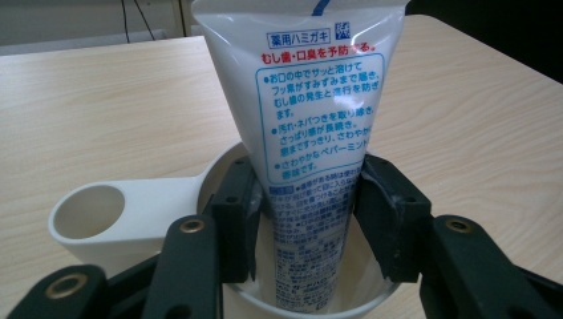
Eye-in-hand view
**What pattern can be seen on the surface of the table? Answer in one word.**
Woodgrain

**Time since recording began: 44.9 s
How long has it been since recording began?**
44.9 seconds

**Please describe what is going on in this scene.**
Two black gripper fingers are on either side of a white tube printed with Japanese text. The tube is upright in a white cup-like holder that has a smaller round opening attached at its side. The holder is on a light-coloured tabletop.

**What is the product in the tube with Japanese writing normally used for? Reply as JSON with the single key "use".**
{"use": "cleaning teeth"}

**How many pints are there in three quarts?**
Six pints

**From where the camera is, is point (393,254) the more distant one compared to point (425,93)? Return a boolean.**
False

